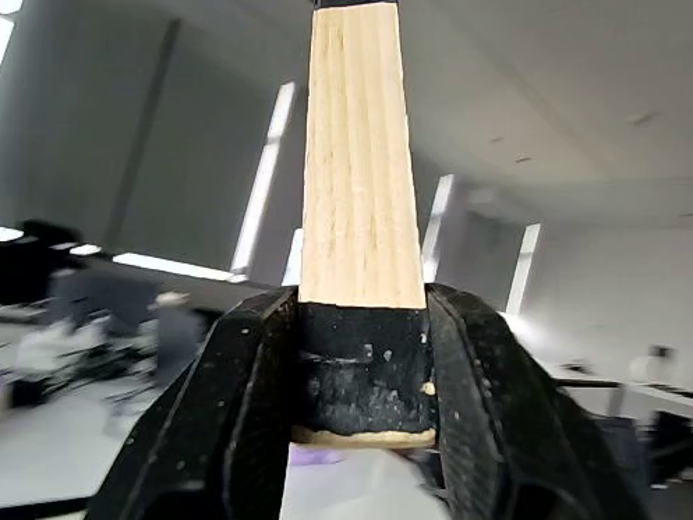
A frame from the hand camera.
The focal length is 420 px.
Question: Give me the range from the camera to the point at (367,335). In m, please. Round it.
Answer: Seen from the camera, the point at (367,335) lies at a depth of 0.09m.

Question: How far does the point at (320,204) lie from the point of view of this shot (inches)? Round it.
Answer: The z-distance from the camera to the point at (320,204) is 4in.

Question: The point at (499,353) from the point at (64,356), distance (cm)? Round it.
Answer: A string stretched from the point at (499,353) to the point at (64,356) would measure 98cm.

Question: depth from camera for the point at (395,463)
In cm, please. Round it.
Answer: The point at (395,463) lies at roughly 75cm from the camera.

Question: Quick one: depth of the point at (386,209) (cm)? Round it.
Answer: Measured from the camera, the point at (386,209) is 11cm away.

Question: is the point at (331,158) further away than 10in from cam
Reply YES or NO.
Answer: NO.

